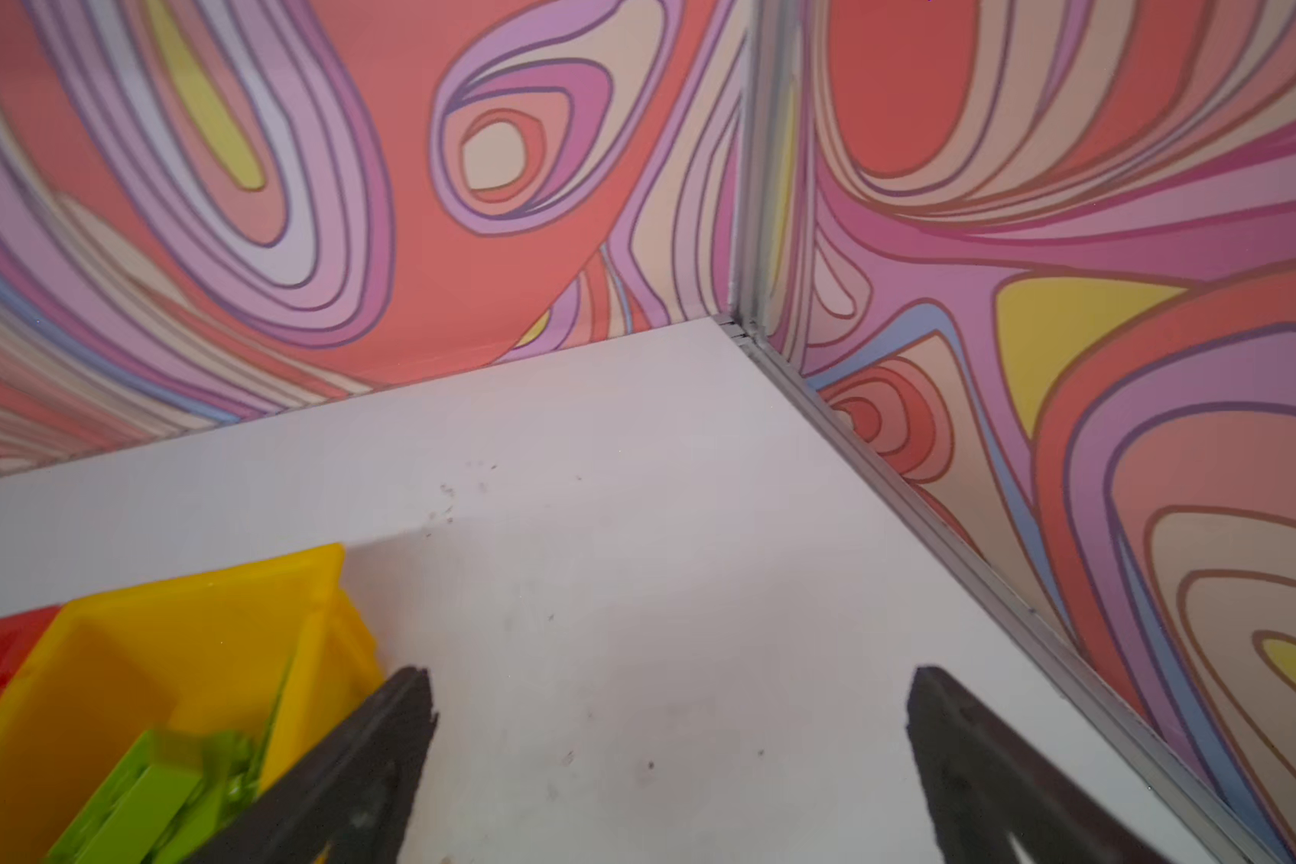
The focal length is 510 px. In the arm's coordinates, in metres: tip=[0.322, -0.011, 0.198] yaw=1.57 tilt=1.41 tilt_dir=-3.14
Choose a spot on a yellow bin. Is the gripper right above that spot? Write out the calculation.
Yellow bin: at (179, 655)
Going straight down, the gripper lands: below the image
Error right in the image: about -0.249 m
Error up in the image: about 0.097 m
Image right, in the arm's axes = (cos(yaw), sin(yaw)) = (cos(1.57), sin(1.57)) = (0.001, 1.000)
Image up, in the arm's axes = (-sin(yaw), cos(yaw)) = (-1.000, 0.001)
Move = error right * image right + error up * image up = -0.249 * (0.001, 1.000) + 0.097 * (-1.000, 0.001) = (-0.097, -0.249) m
Target = tip + move = (0.322, -0.011) + (-0.097, -0.249) = (0.225, -0.260) m
Length of the move = sqrt((-0.097)^2 + (-0.249)^2) = 0.267 m
Lined up (within 0.02 m)? 0.267 >= 0.02, so no
